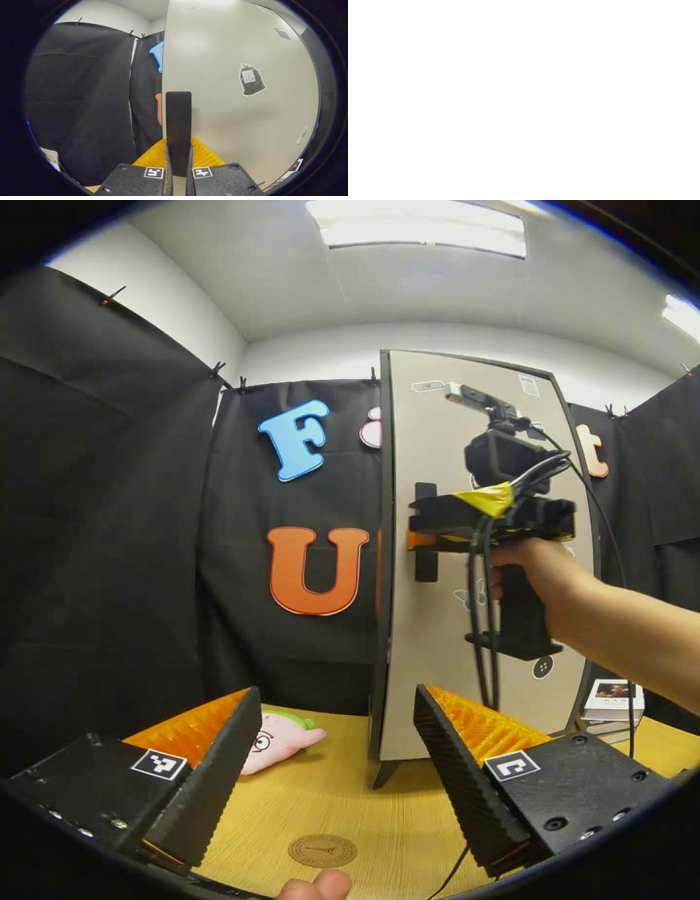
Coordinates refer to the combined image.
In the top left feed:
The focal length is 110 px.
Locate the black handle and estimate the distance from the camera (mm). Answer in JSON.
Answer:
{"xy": [178, 122], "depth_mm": 115}

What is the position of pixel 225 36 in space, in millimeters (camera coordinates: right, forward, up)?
(87, 134, 122)

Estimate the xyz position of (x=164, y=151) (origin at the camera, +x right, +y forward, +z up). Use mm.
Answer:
(-11, 103, -67)

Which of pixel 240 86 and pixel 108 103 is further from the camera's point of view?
pixel 108 103

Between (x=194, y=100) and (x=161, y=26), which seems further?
(x=161, y=26)

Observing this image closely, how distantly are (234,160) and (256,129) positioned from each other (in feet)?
0.221

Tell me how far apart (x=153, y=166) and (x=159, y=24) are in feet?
6.272

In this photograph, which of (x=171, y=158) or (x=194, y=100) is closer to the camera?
(x=171, y=158)

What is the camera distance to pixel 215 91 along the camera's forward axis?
0.143 m

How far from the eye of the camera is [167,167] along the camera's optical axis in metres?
0.071

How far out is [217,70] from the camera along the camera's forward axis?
14.1 centimetres

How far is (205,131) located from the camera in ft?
0.481

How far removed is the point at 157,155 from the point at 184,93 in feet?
0.269

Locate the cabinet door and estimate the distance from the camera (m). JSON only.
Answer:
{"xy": [236, 109], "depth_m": 0.128}

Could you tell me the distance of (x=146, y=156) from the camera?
86 millimetres

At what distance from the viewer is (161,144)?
119 mm

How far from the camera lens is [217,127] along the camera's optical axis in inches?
5.48

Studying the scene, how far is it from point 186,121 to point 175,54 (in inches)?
5.22

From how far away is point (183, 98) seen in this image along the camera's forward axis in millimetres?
115
